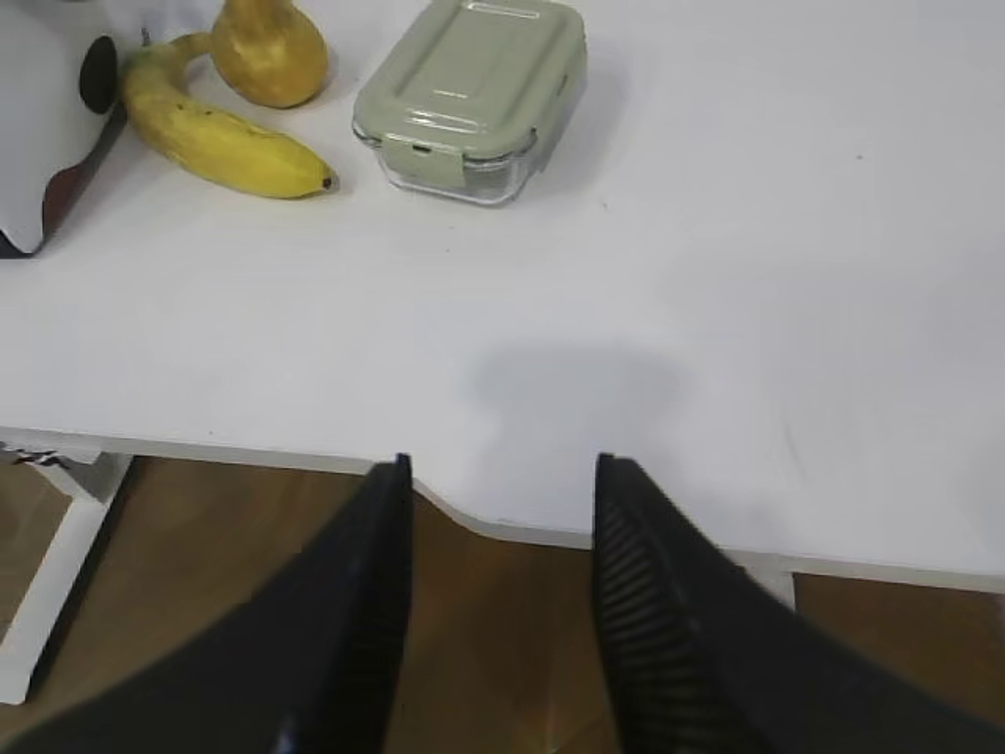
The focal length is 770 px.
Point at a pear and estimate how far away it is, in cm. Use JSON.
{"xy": [270, 47], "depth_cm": 47.4}
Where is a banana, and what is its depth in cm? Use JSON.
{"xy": [214, 131], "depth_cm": 44.6}
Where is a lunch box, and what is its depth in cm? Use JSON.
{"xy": [471, 95], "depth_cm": 41.5}
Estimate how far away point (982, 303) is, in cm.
39.1
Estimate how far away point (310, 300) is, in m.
0.417
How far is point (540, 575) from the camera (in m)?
1.169
